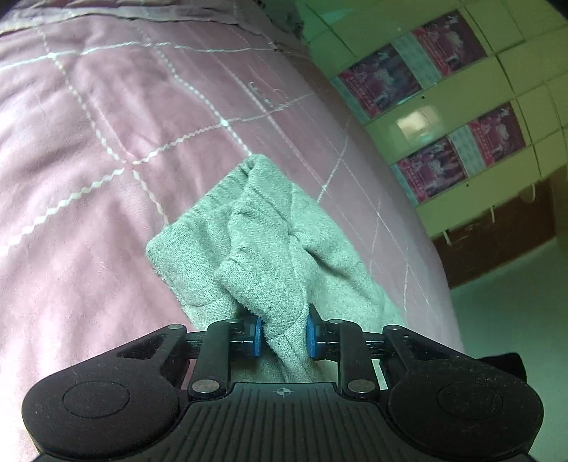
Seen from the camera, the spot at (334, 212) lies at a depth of 40.6 centimetres.
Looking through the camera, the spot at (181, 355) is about 8.3 centimetres away.
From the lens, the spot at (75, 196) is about 11.4 centimetres away.
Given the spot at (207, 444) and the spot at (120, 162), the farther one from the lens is the spot at (120, 162).
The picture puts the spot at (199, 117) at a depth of 23.9 centimetres.
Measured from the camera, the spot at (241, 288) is 12.6 centimetres away.
